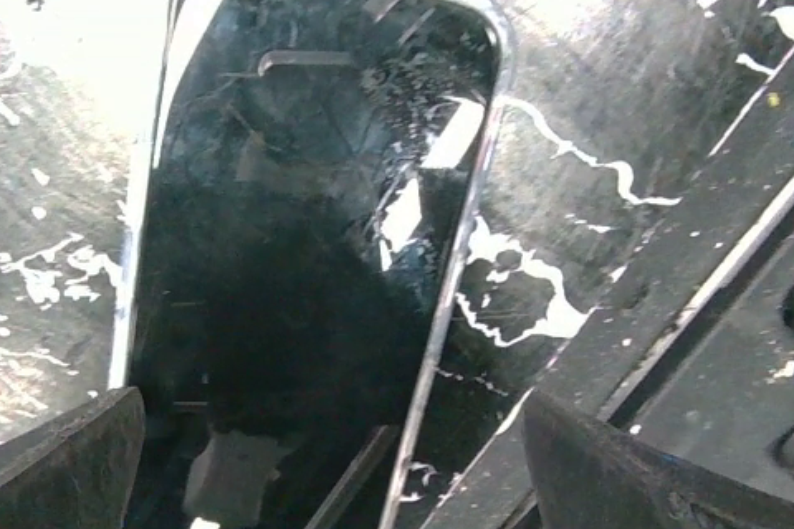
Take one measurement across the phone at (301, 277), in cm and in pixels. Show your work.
Actual size: about 8.0 cm
Edges: (129, 239), (450, 311)
Apparent size = sqrt((450 - 129)^2 + (311 - 239)^2) = 329 px
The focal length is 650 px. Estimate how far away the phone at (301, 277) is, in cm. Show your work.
Distance = focal length * actual size / apparent size = 650 * 8.0 / 329 = 15.8 cm
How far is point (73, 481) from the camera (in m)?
0.113
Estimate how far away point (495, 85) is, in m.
0.146
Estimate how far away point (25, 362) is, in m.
0.161
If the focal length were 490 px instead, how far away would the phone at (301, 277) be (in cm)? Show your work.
Distance = focal length * actual size / apparent size = 490 * 8.0 / 329 = 11.9 cm
